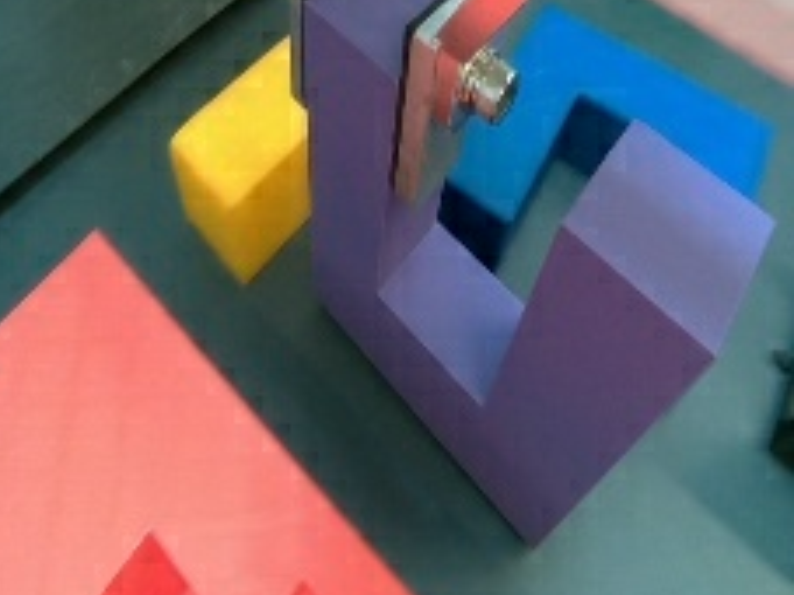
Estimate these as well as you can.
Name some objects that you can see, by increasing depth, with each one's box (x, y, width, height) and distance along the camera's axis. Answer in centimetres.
yellow block: [171, 38, 137, 246]; 19.7 cm
blue block: [441, 7, 329, 259]; 22.7 cm

